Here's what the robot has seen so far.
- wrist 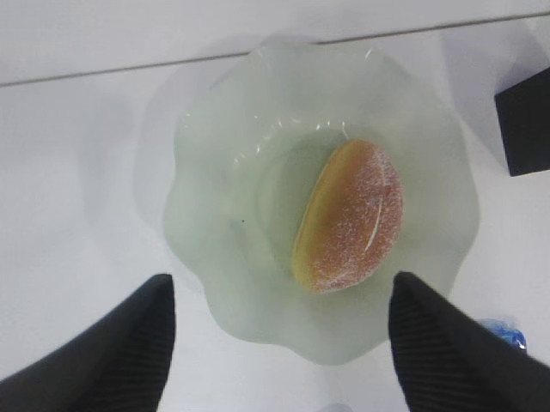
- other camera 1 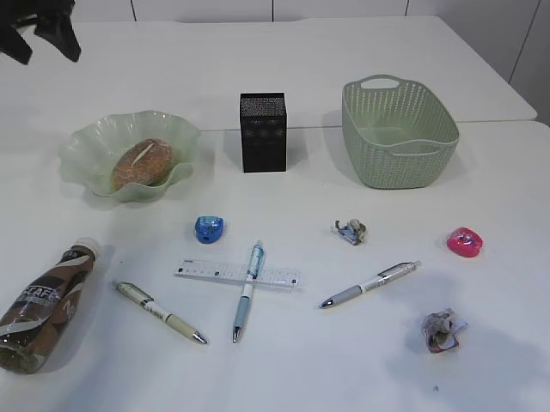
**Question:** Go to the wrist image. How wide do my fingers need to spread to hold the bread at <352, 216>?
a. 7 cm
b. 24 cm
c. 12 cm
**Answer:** a

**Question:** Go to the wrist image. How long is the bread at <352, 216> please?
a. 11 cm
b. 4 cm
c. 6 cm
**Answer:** a

